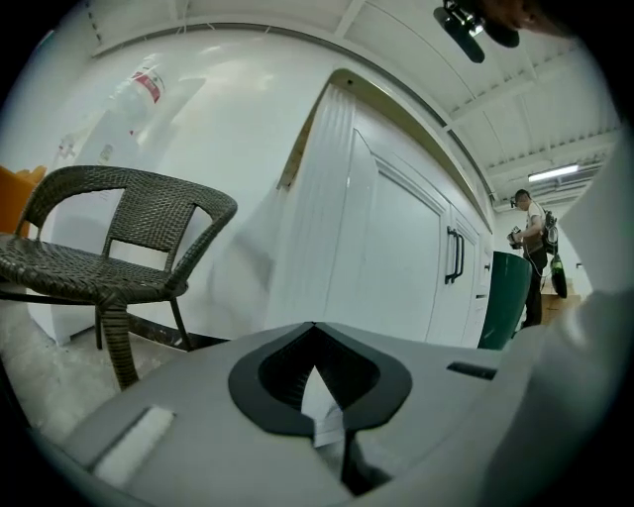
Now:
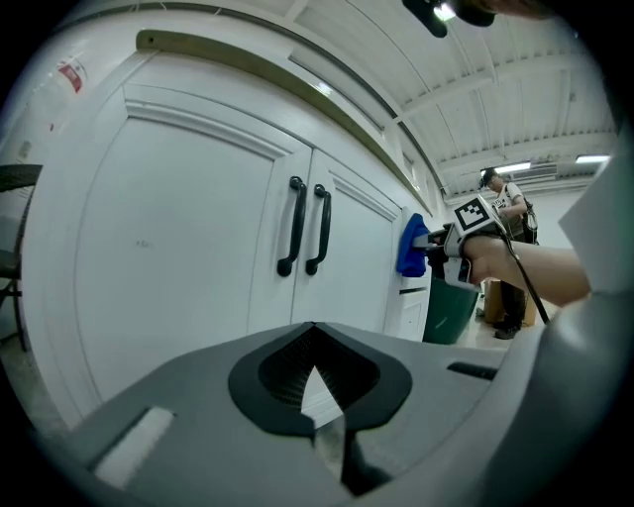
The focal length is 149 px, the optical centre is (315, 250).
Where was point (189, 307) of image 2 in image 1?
[418, 302]
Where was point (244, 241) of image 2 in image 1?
[435, 265]
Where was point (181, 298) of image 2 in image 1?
[416, 298]
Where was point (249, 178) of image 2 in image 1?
[434, 228]
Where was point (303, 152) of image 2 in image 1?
[447, 208]
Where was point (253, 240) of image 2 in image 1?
[437, 264]
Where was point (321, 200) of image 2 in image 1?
[454, 238]
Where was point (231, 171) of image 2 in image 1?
[429, 224]
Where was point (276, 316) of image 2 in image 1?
[440, 306]
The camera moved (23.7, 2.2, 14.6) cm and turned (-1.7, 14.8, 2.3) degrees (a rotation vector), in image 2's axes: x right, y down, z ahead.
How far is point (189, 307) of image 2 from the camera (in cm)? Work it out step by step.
Match in image 1: (418, 302)
Lens distortion: too large to triangulate
Estimated depth: about 11.2 cm
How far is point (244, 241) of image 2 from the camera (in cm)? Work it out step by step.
Match in image 1: (435, 265)
Lens distortion: too large to triangulate
Estimated depth: about 14.8 cm
